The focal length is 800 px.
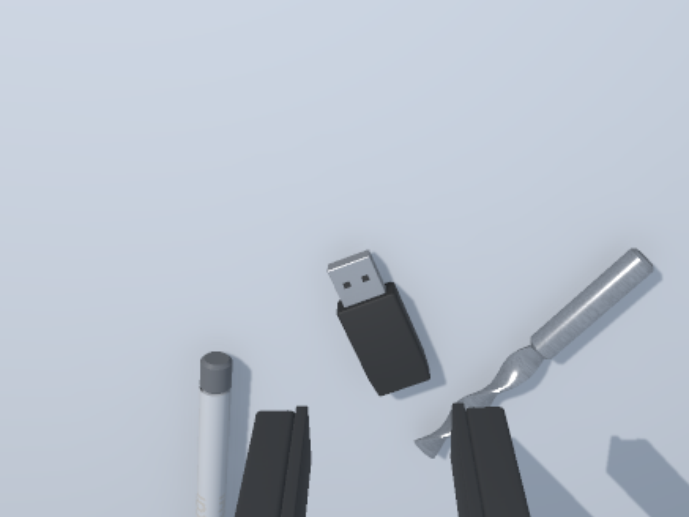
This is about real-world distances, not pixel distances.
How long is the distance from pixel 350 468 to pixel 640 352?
0.094 m

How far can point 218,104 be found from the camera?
7.82 inches

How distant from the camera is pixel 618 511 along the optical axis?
0.837 ft

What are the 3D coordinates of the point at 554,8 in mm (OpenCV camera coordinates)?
(49, -58, 187)

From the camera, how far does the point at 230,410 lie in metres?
0.239

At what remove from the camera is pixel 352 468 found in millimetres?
249

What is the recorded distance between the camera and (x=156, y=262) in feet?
0.715

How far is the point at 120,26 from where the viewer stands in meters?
0.191

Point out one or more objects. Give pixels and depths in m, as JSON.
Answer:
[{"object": "plug", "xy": [377, 325], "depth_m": 0.216}]

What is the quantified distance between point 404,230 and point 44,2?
10.2 centimetres

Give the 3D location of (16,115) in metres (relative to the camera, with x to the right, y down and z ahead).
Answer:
(-0.080, -0.035, 0.201)

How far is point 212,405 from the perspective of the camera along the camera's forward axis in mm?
228

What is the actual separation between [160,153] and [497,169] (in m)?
0.086

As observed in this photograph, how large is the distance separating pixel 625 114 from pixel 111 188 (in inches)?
5.17

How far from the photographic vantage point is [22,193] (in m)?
0.210
